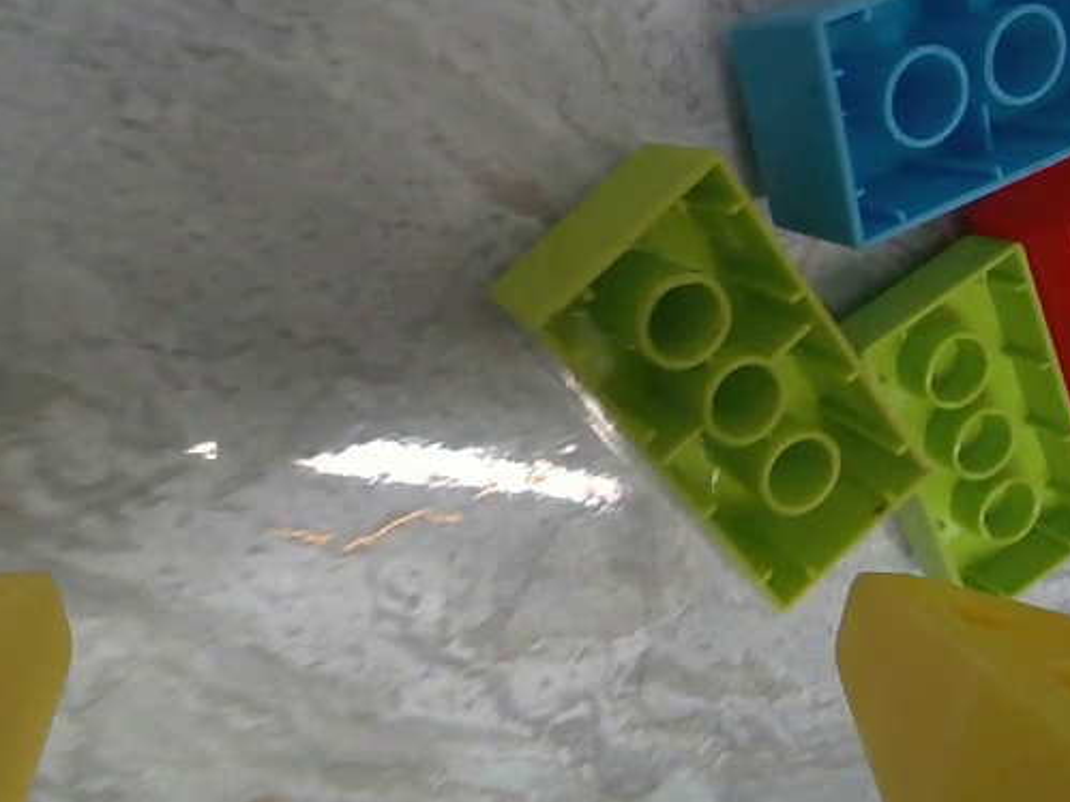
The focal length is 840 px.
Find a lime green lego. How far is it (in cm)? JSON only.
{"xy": [665, 292], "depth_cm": 11.5}
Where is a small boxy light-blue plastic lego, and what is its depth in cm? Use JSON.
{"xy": [912, 88], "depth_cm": 11.3}
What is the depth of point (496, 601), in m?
0.14
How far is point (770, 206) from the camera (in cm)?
12.6
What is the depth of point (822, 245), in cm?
13.7
